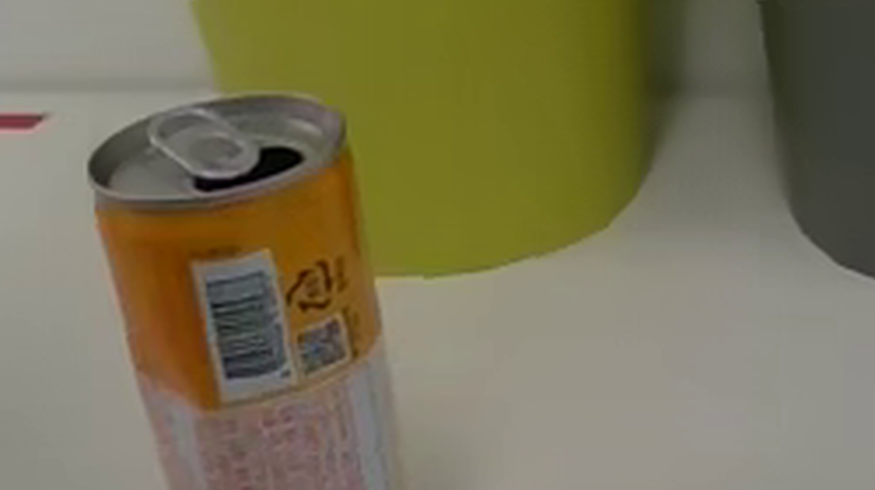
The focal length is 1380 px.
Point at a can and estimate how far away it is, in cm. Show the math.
Location: (271, 400)
Edge pixels: (152, 429), (390, 385)
Span in pixels = √((390 − 152)² + (429 − 385)²) = 242 px
True span ≈ 4.9 cm
Depth = focal length × true span ÷ span in pixels = 1380 × 4.9 ÷ 242 = 27.9 cm
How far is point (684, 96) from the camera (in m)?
0.623
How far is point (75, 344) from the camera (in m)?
0.482
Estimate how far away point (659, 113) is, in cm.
60.9
